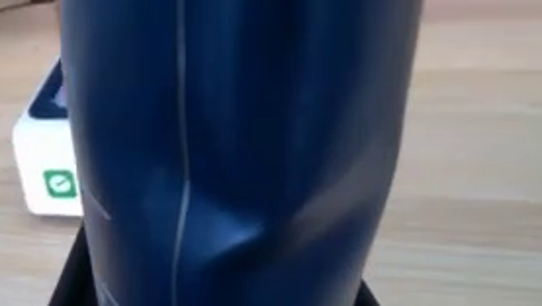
### How far back from the surface at (210, 87) is the surface at (486, 73) along the optical axis?
38.5 cm.

### How far back from the surface at (143, 10) is the surface at (419, 218) along the optical axis?
27.4 cm.

### How far back from the surface at (413, 248) is the surface at (470, 73) along the optical axis?
13.1 cm.

### what depth is the surface at (460, 279) at
28.8 cm.

### Length of the straight line joining the surface at (413, 248) and the surface at (419, 218)?
2.1 cm.

### The surface at (486, 73) to the surface at (143, 10), how far?
41.3 cm.

